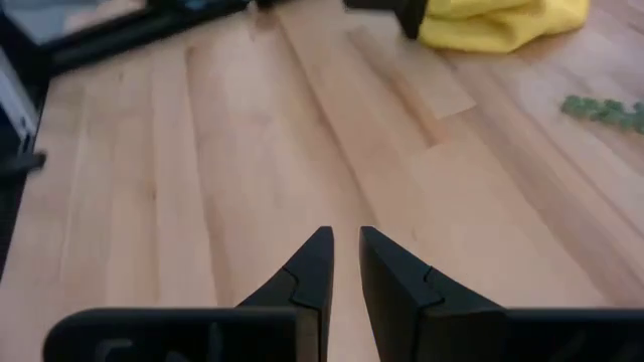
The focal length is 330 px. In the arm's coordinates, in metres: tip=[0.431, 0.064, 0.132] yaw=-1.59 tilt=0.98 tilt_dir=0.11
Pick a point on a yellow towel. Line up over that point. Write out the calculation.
Yellow towel: pixel (473, 25)
Where the gripper would land: (378, 323)
Offset right in the picture ≈ 0.134 m
Offset up in the picture ≈ 0.299 m
Picture right, in the arm's axes = (cos(yaw), sin(yaw)) = (cos(-1.59), sin(-1.59)) = (-0.019, -1.000)
Picture up, in the arm's axes = (-sin(yaw), cos(yaw)) = (1.000, -0.019)
Move = offset right * picture right + offset up * picture up = 0.134 * (-0.019, -1.000) + 0.299 * (1.000, -0.019) = (0.296, -0.140) m
Goal = tip + move = (0.431, 0.064) + (0.296, -0.140) = (0.727, -0.076) m
Distance to move = sqrt(0.296^2 + (-0.140)^2) = 0.327 m
Lined up before the move (within 0.02 m)? 0.327 >= 0.02, so no
